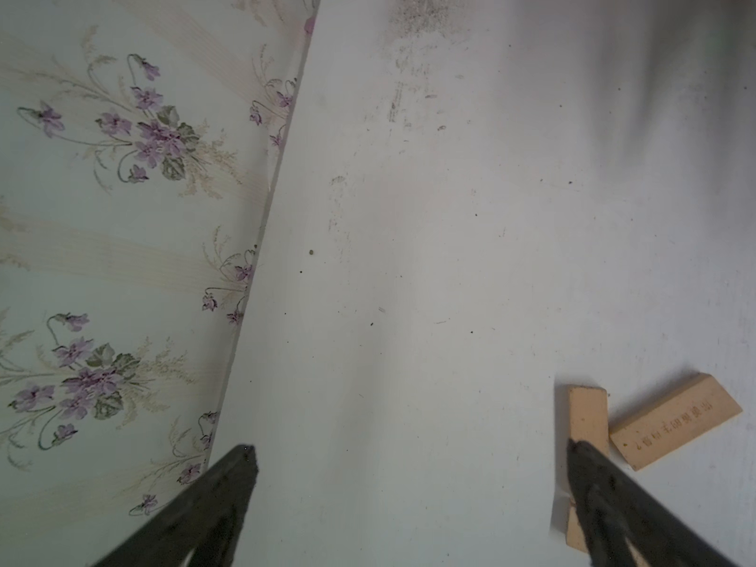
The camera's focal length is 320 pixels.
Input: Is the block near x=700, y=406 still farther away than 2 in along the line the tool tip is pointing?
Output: Yes
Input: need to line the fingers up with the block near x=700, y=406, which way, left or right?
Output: Right
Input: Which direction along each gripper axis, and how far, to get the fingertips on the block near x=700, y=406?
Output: Right by 7.3 in, down by 2.9 in and forward by 3.4 in
